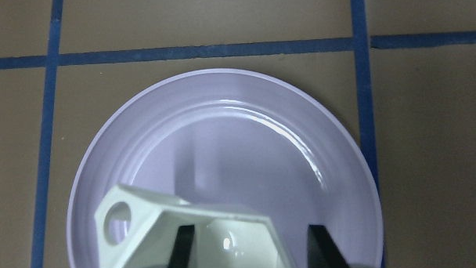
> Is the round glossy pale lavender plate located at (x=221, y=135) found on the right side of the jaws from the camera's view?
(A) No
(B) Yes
A
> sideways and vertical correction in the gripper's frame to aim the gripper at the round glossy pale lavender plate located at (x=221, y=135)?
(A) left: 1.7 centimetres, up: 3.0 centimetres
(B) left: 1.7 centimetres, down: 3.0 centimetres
A
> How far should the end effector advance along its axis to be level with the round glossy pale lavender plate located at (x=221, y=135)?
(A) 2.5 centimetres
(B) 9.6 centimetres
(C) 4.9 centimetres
B
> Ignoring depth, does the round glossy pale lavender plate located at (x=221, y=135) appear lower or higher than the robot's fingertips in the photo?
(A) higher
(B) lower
A
